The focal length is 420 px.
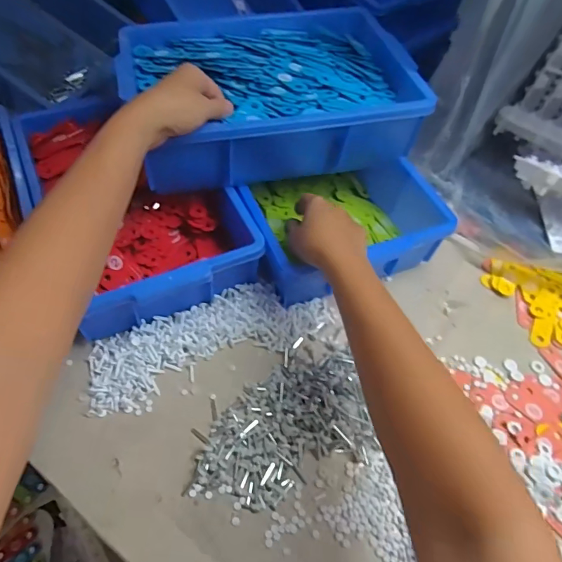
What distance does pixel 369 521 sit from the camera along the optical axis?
43.8cm

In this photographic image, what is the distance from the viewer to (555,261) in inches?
23.44

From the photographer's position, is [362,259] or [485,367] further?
[485,367]

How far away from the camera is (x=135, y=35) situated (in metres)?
0.570

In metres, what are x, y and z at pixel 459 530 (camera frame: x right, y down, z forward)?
(0.105, 0.149, 0.257)

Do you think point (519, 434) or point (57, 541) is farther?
point (57, 541)

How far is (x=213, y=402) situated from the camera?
490 mm

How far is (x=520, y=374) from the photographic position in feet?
1.863

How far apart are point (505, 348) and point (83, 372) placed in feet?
1.779

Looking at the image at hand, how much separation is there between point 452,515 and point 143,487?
1.005 feet

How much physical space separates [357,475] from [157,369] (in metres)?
0.258

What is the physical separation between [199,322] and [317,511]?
25.3 centimetres

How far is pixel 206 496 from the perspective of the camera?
16.90 inches

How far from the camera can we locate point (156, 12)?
2.436 ft

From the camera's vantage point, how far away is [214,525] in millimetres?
416

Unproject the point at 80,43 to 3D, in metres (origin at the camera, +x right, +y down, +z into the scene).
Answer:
(-0.395, -0.463, 0.815)

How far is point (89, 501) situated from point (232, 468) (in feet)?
0.491

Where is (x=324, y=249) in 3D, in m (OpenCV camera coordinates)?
(0.041, -0.032, 0.435)

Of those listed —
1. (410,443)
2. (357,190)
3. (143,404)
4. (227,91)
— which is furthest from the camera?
(357,190)

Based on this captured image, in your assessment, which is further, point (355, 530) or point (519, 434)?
point (519, 434)

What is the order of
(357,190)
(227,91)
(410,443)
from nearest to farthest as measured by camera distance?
(410,443) < (227,91) < (357,190)

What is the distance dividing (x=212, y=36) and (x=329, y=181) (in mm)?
272

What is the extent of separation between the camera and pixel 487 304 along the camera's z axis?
2.033 ft
